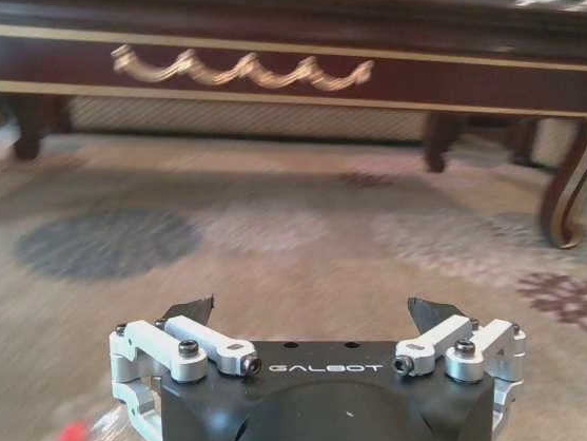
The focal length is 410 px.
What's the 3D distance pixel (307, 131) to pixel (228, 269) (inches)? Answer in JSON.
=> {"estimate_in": 49.4}
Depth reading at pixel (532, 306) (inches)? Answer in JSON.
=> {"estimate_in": 28.4}
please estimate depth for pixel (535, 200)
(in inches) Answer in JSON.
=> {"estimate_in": 49.5}
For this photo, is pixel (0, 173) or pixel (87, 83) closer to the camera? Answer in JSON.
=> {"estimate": "pixel (87, 83)"}
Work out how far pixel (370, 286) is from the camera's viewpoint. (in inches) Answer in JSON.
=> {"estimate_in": 30.4}
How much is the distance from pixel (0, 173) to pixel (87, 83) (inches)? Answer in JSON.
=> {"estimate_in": 30.7}
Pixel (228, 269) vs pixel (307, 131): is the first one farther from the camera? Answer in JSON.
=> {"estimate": false}
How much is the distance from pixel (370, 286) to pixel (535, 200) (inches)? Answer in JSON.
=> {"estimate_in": 31.2}
